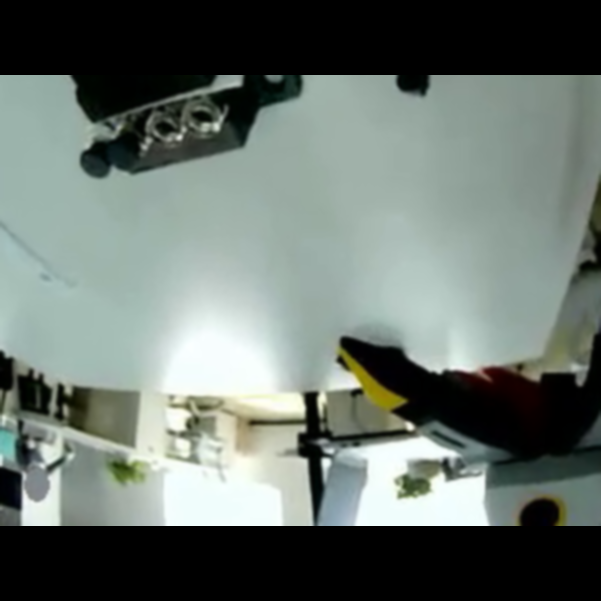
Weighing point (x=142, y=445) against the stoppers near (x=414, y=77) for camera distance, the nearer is the stoppers near (x=414, y=77).
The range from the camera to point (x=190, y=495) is 4.812 m.
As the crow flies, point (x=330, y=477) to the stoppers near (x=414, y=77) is 0.760 m.
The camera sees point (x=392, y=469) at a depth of 3.213 m.
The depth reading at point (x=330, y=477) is 0.792 m.
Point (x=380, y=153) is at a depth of 0.260 m.
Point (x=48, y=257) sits 0.431 m from the camera.
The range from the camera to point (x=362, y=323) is 0.505 m.
